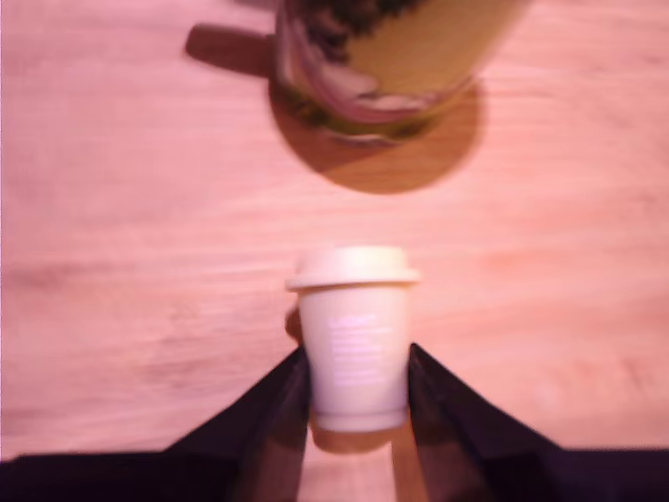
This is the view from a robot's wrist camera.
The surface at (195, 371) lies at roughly 14 cm from the camera.
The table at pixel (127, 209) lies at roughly 15 cm from the camera.
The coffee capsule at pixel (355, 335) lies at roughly 11 cm from the camera.
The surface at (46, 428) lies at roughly 13 cm from the camera.
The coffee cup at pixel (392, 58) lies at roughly 13 cm from the camera.
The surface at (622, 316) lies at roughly 17 cm from the camera.
